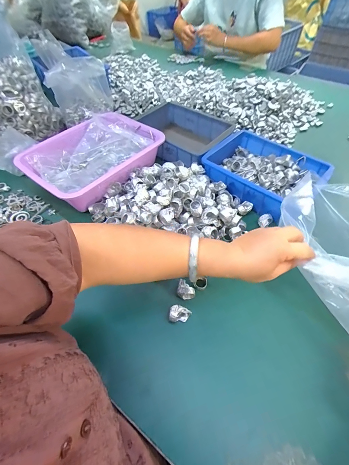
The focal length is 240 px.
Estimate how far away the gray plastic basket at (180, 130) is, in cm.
67.1
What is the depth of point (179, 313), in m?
0.377
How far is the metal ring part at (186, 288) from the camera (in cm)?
40.7
